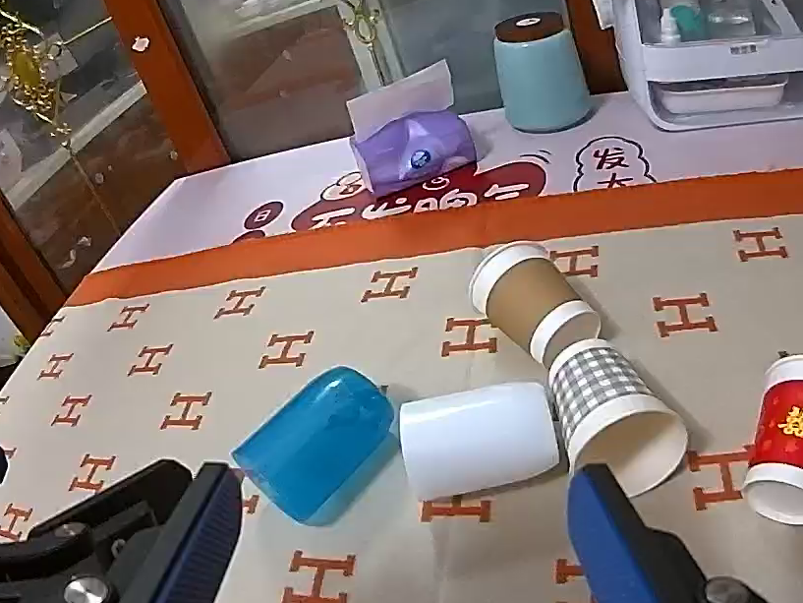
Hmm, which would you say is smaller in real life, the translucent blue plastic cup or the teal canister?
The translucent blue plastic cup.
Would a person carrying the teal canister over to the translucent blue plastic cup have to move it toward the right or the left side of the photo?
Left.
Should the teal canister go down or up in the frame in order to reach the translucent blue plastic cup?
Down.
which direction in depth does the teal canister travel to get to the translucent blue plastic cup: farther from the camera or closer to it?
Closer.
